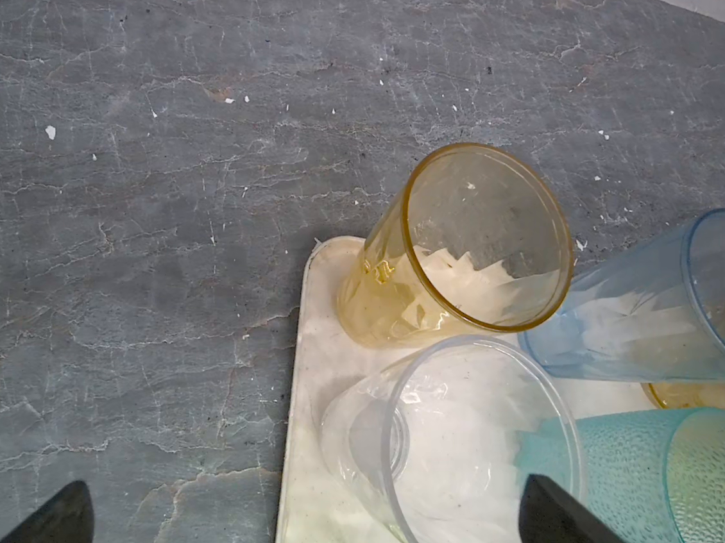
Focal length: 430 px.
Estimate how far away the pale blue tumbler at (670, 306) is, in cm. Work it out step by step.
True span ≈ 7.8 cm
Edge pixels: (670, 381), (671, 230)
Apparent span = sqrt((671 - 670)^2 + (381 - 230)^2) = 151 px
Distance from the camera = focal length * true span / apparent span = 430 * 7.8 / 151 = 22.2 cm
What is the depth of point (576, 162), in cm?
41.3
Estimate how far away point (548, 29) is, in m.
0.462
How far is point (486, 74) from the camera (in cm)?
42.0
